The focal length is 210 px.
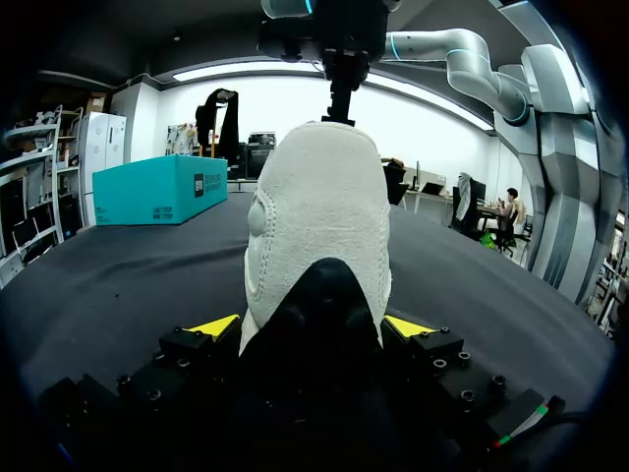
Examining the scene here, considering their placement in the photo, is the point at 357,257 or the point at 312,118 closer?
the point at 357,257

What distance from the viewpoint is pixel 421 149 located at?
307.1 centimetres

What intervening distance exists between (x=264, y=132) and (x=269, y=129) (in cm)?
16.5

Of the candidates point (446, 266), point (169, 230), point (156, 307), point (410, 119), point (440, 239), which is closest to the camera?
point (156, 307)

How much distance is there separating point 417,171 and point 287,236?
3484 mm

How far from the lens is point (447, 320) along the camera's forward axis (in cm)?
14.1

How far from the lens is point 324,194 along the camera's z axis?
79mm

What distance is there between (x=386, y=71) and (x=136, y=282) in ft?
11.899

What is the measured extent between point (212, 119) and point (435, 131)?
3640mm

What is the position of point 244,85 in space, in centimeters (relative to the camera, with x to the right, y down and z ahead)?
(-109.4, -247.6, 248.6)

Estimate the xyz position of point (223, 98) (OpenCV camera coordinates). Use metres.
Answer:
(-1.050, -1.668, 1.856)

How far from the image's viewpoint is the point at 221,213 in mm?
455

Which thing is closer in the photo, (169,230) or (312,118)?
(169,230)

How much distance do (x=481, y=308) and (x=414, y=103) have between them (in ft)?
13.039

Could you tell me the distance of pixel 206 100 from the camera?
174.6 cm

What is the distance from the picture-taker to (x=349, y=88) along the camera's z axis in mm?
144

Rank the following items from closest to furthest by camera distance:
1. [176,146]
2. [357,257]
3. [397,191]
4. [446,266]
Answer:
[357,257]
[446,266]
[397,191]
[176,146]

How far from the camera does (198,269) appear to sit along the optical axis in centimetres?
19.8

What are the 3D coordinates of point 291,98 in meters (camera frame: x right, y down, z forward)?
(-0.334, -2.196, 2.663)

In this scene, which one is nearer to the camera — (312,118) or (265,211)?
(265,211)

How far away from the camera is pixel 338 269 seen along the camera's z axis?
0.073m

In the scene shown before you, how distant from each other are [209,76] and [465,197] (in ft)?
13.598

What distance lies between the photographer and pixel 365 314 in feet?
0.240
